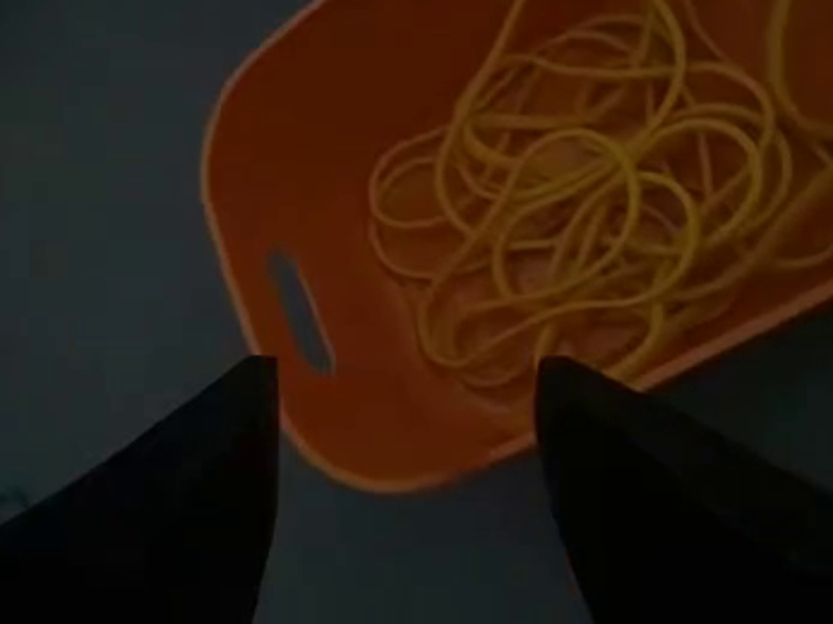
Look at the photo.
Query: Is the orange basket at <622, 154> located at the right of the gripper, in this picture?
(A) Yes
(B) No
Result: (A) Yes
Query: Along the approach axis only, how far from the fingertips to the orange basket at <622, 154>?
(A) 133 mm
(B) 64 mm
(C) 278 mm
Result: (B) 64 mm
